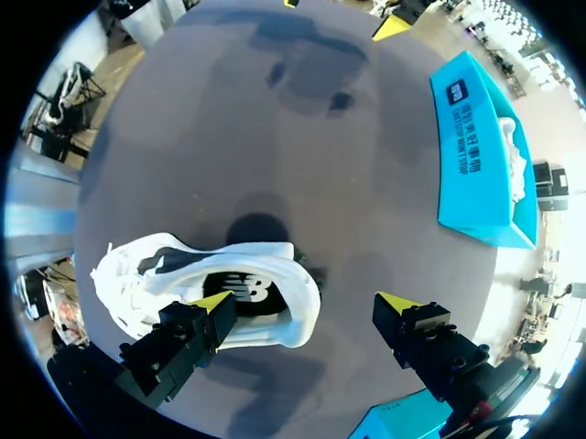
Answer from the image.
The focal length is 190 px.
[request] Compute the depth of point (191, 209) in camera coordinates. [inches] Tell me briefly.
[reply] Approximately 8 inches.
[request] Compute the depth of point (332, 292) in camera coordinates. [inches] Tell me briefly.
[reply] Approximately 9 inches.
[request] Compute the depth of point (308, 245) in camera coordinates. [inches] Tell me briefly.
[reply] Approximately 9 inches.
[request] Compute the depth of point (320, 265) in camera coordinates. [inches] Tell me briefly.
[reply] Approximately 9 inches.
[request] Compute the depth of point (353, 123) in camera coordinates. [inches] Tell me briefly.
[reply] Approximately 10 inches.
